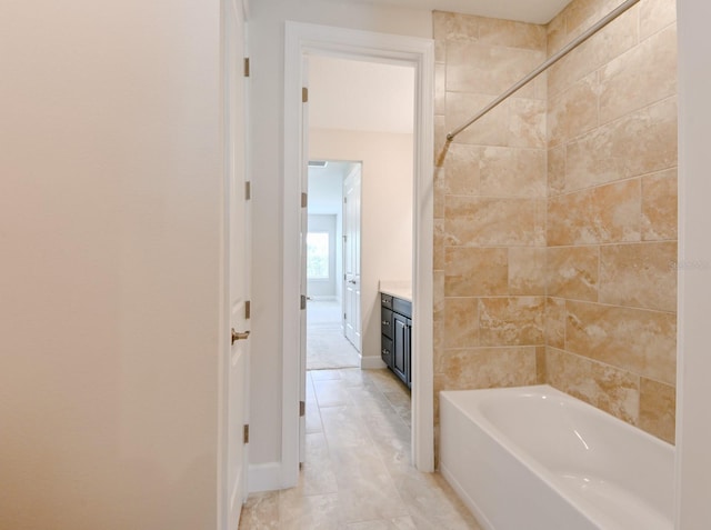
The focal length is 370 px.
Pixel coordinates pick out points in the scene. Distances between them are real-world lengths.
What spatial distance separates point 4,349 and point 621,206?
232cm

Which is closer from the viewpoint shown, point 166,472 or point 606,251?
point 166,472

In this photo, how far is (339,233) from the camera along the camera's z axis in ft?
33.6

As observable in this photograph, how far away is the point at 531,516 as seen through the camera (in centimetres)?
134

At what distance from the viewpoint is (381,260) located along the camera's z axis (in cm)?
420

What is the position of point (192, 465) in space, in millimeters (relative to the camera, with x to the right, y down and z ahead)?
(-458, 562, 1043)

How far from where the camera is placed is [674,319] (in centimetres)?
149

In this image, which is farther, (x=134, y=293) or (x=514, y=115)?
(x=514, y=115)

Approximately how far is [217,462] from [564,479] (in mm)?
1637

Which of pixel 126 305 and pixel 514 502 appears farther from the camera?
pixel 514 502

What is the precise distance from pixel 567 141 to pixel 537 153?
17cm

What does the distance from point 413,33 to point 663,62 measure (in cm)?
116

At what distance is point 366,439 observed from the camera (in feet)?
8.09

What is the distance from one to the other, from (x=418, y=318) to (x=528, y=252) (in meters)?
0.76

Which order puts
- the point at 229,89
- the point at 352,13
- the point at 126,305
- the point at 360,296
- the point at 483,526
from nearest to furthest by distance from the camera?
the point at 126,305 < the point at 229,89 < the point at 483,526 < the point at 352,13 < the point at 360,296

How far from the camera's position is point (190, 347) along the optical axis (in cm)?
104

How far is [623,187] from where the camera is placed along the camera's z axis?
1697 millimetres

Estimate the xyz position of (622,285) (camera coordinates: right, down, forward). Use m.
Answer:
(1.23, 0.09, 1.71)

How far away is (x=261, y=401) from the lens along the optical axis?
190 centimetres

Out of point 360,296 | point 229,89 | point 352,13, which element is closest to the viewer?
point 229,89

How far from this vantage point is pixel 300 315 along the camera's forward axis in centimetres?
197

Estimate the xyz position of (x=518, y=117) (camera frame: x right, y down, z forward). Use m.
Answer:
(0.94, -0.85, 2.14)

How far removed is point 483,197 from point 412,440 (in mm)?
1465
